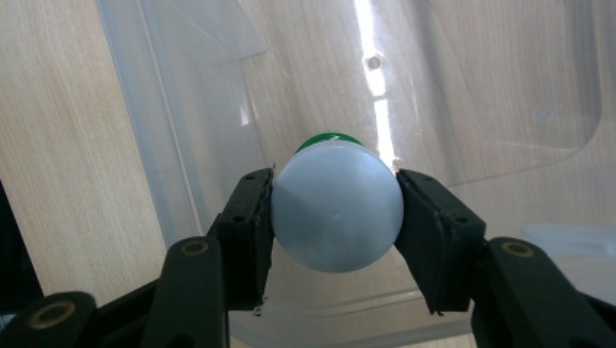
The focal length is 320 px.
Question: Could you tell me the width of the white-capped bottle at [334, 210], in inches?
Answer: 1.5 in.

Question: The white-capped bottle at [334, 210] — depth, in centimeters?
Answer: 8.8 cm.

